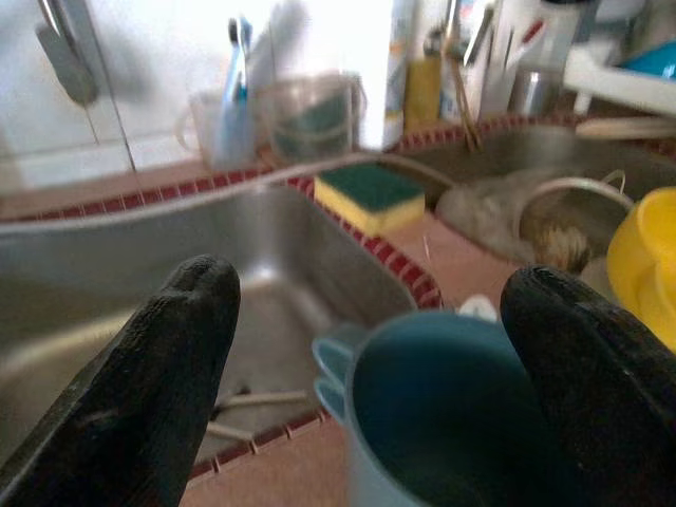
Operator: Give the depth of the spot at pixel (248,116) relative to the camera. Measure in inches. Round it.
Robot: About 19 inches.
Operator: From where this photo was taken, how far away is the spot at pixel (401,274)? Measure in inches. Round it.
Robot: Close to 14 inches.
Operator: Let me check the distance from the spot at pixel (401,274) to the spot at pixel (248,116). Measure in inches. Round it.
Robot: It's about 11 inches.
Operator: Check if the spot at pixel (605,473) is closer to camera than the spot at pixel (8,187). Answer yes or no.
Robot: Yes.
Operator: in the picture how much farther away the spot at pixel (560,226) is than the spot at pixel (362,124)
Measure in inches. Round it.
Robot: About 4 inches further away.
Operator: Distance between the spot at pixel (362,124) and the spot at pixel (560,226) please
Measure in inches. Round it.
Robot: About 14 inches.
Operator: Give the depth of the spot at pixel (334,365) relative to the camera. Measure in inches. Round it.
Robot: Roughly 7 inches.
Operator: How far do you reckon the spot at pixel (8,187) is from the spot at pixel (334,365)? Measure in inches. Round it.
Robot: roughly 18 inches
